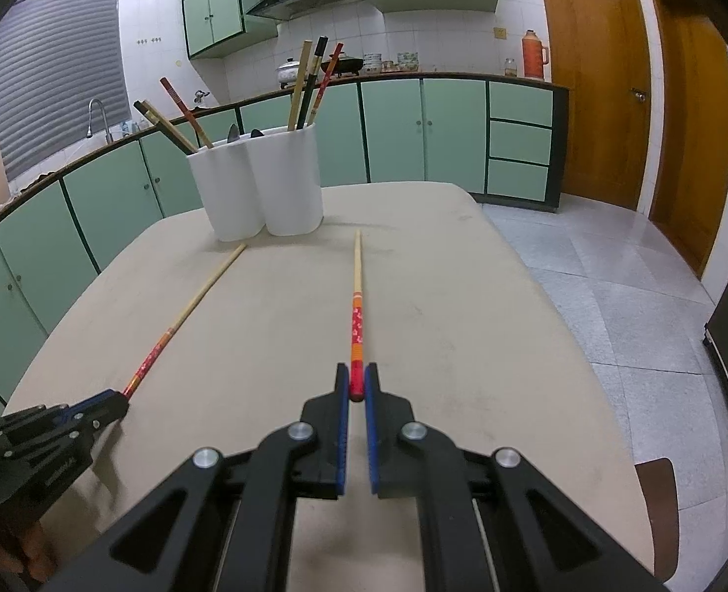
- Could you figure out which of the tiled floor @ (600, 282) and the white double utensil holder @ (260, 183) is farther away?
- The tiled floor
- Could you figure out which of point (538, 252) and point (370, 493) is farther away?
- Point (538, 252)
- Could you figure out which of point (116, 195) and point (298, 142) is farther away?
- Point (116, 195)
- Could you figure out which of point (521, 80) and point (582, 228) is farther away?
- Point (582, 228)
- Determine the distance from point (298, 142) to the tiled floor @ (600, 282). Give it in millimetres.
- 1289 millimeters
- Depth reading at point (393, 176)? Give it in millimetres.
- 1752 millimeters
